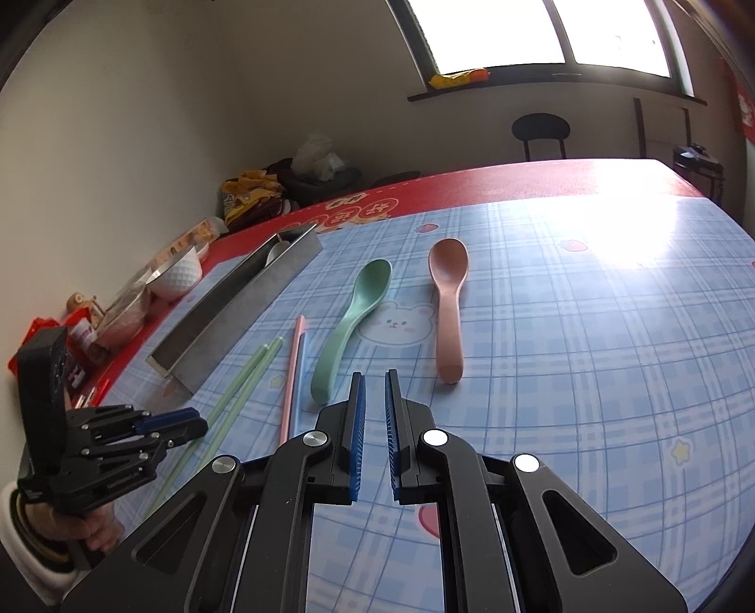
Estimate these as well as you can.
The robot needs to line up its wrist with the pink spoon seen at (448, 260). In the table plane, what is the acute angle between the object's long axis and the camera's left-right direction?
75 degrees
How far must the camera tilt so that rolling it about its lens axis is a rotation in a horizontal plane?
55 degrees
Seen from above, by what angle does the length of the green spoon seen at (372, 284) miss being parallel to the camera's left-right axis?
68 degrees
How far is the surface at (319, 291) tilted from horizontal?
0 degrees
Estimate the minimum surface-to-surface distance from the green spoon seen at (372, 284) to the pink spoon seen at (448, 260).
36mm
